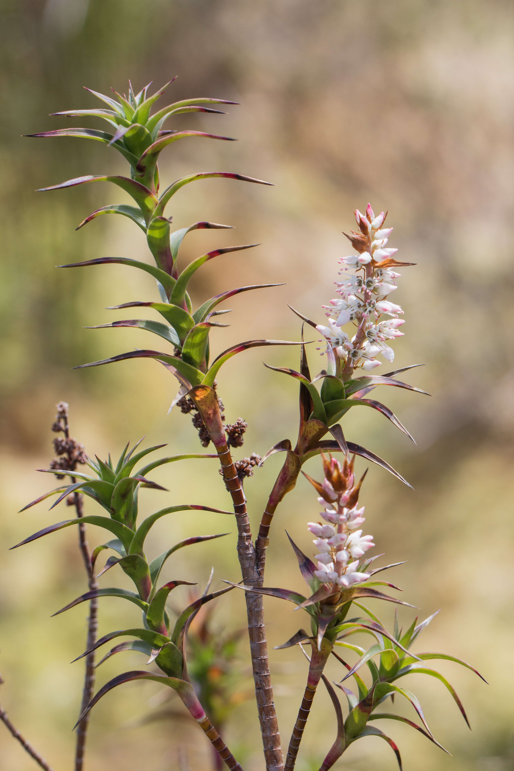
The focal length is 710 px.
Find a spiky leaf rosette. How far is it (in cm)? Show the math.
Position in the image: (158, 231)
Edge pixels: (130, 88), (197, 384)
Apparent size = sqrt((197 - 130)**2 + (384 - 88)**2) = 303 px
Real size ~ 10.2 cm
Distance from the camera = focal length * real size / apparent size = 710 * 10.2 / 303 = 23.9 cm
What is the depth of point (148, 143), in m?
0.240
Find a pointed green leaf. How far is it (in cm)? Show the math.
Position in the image: (157, 356)
Edge pixels: (75, 367), (202, 373)
Apparent size = sqrt((202 - 75)**2 + (373 - 367)**2) = 127 px
Real size ~ 4.2 cm
Distance from the camera = focal length * real size / apparent size = 710 * 4.2 / 127 = 23.5 cm
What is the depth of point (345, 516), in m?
0.225
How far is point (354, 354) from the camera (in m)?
0.239
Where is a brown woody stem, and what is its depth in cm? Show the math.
Position in the image: (307, 701)
Edge pixels: (286, 770), (324, 641)
Apparent size = sqrt((324 - 286)**2 + (770 - 641)**2) = 134 px
Real size ~ 4.6 cm
Distance from the camera = focal length * real size / apparent size = 710 * 4.6 / 134 = 24.4 cm
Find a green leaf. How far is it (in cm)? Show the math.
Position in the image: (157, 678)
Edge pixels: (100, 688), (196, 695)
Apparent size = sqrt((196 - 100)**2 + (695 - 688)**2) = 96 px
Real size ~ 3.3 cm
Distance from the camera = focal length * real size / apparent size = 710 * 3.3 / 96 = 24.4 cm
